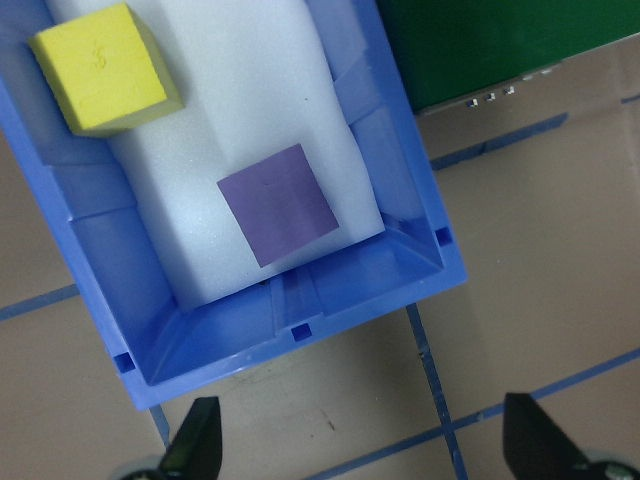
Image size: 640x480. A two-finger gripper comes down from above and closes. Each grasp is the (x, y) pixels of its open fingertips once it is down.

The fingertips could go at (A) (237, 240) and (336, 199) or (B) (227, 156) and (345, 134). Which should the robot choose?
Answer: A

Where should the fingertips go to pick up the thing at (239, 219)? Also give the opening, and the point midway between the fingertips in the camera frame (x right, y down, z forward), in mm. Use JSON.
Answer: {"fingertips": [[228, 229], [328, 179]], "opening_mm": 81, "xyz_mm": [-33, -26, 337]}

